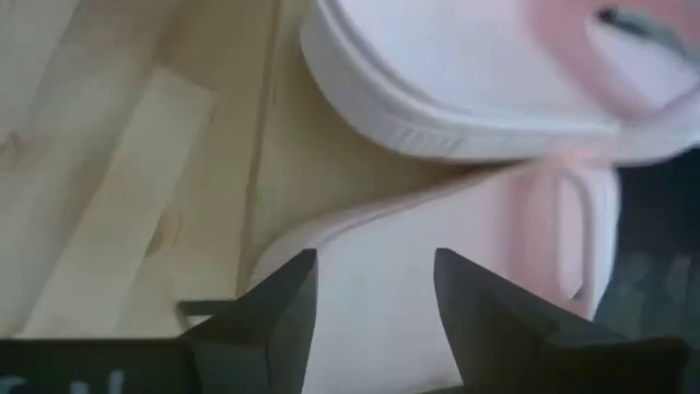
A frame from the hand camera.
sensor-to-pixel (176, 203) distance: 0.254m.
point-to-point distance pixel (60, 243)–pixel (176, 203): 0.071m.
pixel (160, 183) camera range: 0.248m.
